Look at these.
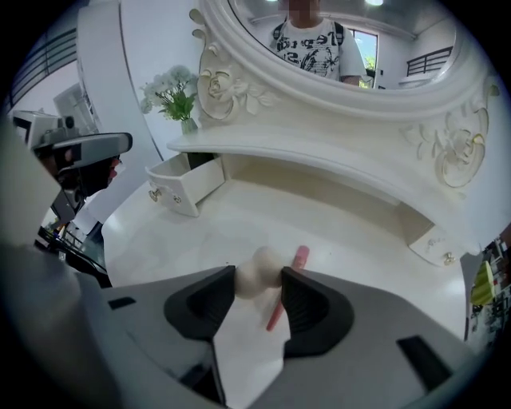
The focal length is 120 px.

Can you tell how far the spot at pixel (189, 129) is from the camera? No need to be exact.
301 mm
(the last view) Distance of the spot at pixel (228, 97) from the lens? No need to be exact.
209 mm
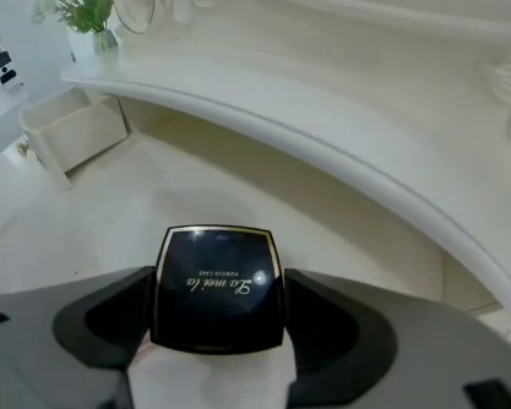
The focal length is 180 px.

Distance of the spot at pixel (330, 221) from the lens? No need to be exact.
167 mm
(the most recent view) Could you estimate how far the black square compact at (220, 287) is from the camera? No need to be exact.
103 mm
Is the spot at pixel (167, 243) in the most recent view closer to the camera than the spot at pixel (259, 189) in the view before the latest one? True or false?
true
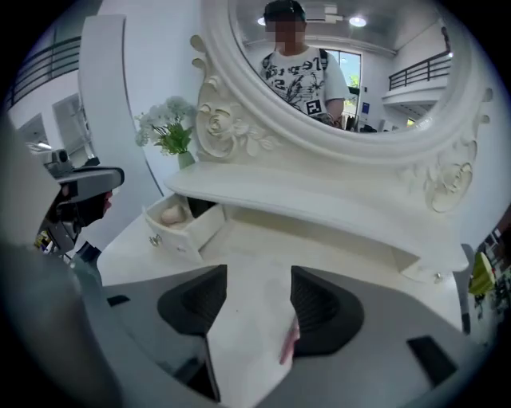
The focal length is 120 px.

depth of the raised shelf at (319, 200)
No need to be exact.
171 mm
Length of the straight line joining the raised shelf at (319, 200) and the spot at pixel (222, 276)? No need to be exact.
162 mm
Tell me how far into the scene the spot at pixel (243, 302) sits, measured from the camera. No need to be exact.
147 mm
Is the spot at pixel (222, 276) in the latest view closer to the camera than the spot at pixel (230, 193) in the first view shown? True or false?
true
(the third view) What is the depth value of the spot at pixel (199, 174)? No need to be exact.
259 mm
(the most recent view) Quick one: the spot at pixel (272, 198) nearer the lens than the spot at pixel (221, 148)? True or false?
true
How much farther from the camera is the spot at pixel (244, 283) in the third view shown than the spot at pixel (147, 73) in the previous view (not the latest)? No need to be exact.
58 mm
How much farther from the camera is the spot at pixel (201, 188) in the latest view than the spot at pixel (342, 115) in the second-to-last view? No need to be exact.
121 mm
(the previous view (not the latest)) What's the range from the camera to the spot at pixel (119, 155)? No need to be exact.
178 mm
